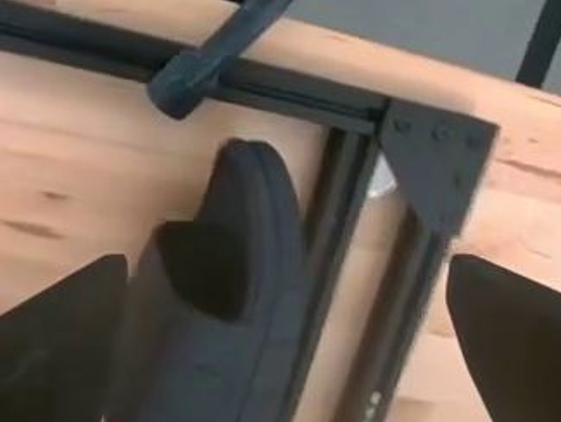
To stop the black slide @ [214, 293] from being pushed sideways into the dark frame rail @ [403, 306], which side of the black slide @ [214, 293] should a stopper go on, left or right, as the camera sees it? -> Right
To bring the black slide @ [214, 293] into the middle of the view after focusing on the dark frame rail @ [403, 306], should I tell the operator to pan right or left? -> Left
